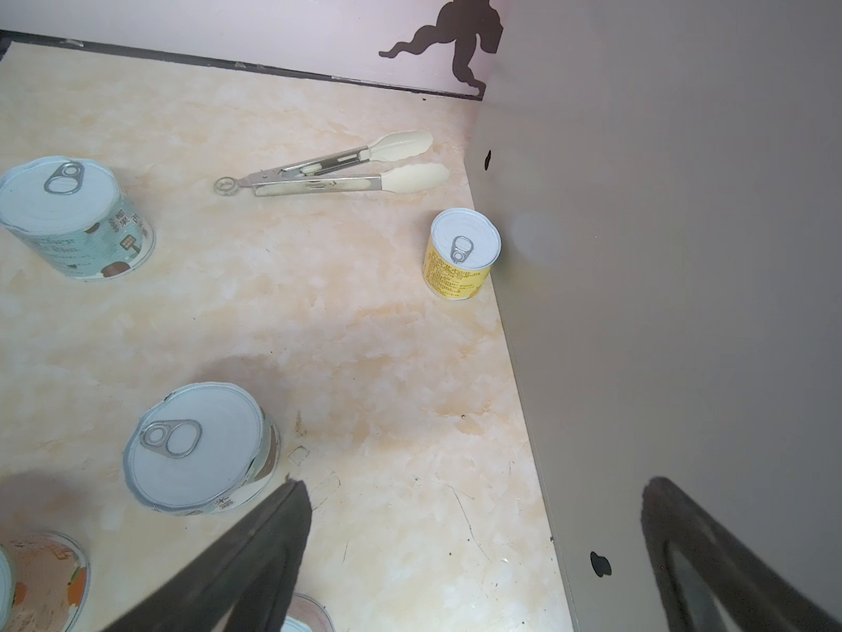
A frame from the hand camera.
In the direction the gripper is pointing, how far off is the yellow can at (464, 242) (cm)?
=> About 28.8 cm.
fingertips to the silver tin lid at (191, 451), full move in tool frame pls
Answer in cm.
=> 17.5 cm to the left; 9.1 cm down; 9.9 cm forward.
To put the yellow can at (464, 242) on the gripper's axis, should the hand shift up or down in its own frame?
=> Down.
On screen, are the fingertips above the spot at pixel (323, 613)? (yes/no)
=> Yes.
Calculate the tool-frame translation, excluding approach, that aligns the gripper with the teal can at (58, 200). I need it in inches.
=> 12.4 in to the left; 1.2 in up.
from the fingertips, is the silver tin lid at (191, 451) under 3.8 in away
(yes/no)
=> No.
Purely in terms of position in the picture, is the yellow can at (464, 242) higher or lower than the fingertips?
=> Higher.
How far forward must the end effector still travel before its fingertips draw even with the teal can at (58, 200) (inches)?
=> About 8.5 in.
